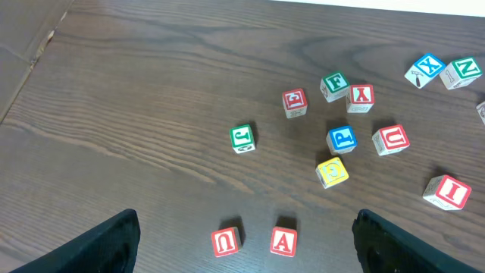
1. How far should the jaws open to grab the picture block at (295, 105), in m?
The picture block at (295, 105): about 0.032 m.
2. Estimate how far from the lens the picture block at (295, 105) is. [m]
0.354 m from the camera.
